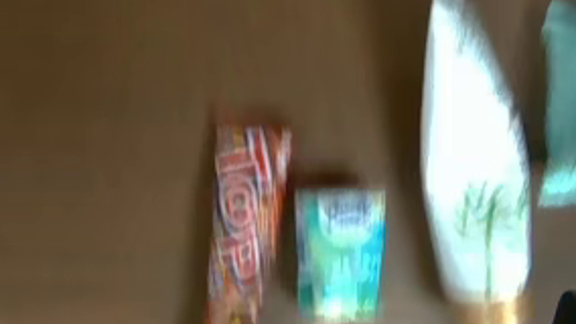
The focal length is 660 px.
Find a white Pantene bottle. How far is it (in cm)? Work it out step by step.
Location: (473, 138)
Opposite edges: (422, 166), (525, 161)
Apparent size = √((525 − 422)² + (166 − 161)²) = 103 px
True size ≈ 6.3 cm
Distance = focal length × true size ÷ apparent size = 660 × 6.3 ÷ 103 = 40.4 cm
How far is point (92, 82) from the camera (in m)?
0.400
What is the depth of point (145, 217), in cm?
40.5
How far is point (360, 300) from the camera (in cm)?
39.2
